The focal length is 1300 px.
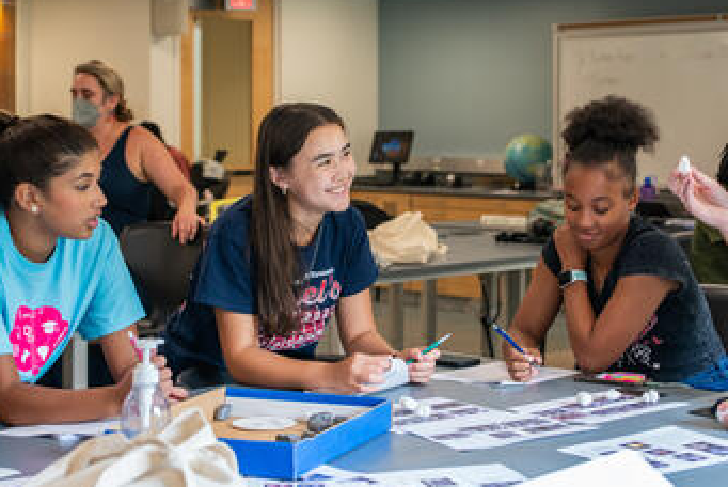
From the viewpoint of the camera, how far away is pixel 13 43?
36.6 ft

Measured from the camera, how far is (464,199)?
10.0 m

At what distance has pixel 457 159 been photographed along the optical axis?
1111 cm

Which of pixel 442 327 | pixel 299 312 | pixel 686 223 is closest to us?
pixel 299 312

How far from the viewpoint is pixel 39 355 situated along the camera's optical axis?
258cm

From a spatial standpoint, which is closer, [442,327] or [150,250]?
[150,250]

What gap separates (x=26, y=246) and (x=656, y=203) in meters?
5.57

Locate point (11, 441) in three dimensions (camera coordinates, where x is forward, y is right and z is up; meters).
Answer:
(2.17, -0.58, -0.33)

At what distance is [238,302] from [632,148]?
1012 millimetres

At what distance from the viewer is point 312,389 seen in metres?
2.58

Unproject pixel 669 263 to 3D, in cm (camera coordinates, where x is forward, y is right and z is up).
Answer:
(285, 67, -4)

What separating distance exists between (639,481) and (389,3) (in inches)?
406

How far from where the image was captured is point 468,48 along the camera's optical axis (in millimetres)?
10992

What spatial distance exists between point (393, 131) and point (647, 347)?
28.2ft

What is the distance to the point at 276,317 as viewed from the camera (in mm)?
2758

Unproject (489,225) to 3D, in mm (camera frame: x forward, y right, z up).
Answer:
(6397, 620, 90)

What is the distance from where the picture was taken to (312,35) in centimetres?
1122

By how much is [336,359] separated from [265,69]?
8.31 m

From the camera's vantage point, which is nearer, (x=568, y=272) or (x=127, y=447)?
(x=127, y=447)

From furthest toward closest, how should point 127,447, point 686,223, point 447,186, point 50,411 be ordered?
point 447,186, point 686,223, point 50,411, point 127,447

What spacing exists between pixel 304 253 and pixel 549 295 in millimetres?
627

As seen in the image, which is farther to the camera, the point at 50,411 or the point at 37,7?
the point at 37,7

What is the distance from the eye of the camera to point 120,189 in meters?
5.30
